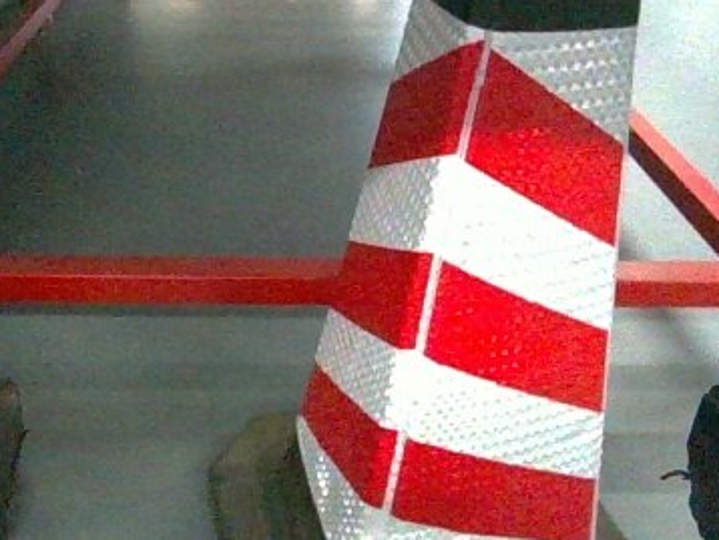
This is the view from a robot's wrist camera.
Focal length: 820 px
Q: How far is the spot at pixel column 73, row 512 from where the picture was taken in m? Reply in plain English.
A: I'd estimate 0.756 metres.
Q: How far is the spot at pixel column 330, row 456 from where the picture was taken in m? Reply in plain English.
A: 0.651 metres from the camera.
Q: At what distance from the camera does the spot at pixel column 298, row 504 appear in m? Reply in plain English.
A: 0.741 metres, roughly.
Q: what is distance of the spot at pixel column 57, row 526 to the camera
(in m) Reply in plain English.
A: It's roughly 0.741 metres from the lens.
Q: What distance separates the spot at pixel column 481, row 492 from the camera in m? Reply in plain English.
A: 0.586 metres or so.
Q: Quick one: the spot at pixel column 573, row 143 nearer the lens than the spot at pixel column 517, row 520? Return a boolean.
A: True
